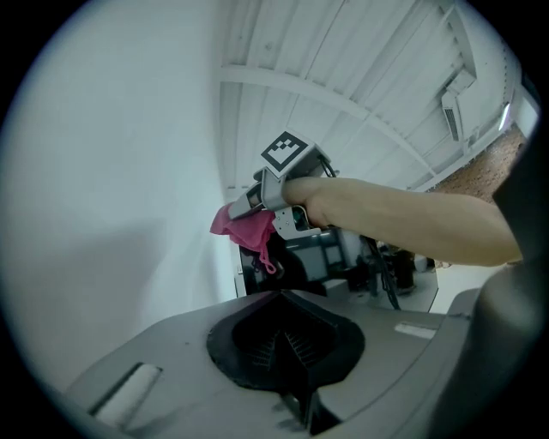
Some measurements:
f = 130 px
**Question:** Which one is more in the foreground, the pink cloth at (x=249, y=230) or the point at (x=304, y=108)?
**Answer:** pink cloth at (x=249, y=230)

**Question:** How far is the pink cloth at (x=249, y=230) located from the point at (x=304, y=108), in centimeters?
**Answer:** 144.9

**Question:** In the actual world, the point at (x=159, y=168) is how far from the point at (x=334, y=141), in centimeters?
**Answer:** 188.8

**Question:** Give an estimate of the distance between the point at (x=283, y=175) and the point at (x=286, y=155). Report lengths in centimeters.
**Answer:** 2.9

**Question:** Which is the more faraway one, the point at (x=220, y=118) or the point at (x=286, y=155)?
**Answer:** point at (x=220, y=118)

